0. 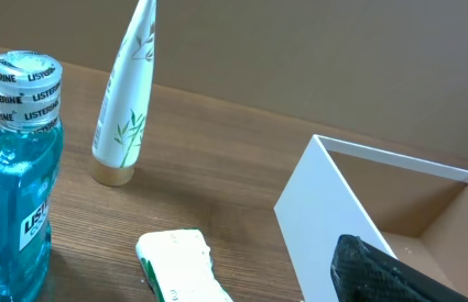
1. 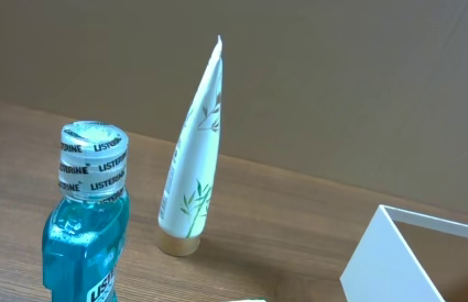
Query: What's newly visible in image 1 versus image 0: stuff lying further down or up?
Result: Up
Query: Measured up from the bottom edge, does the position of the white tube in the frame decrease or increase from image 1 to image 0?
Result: Increase
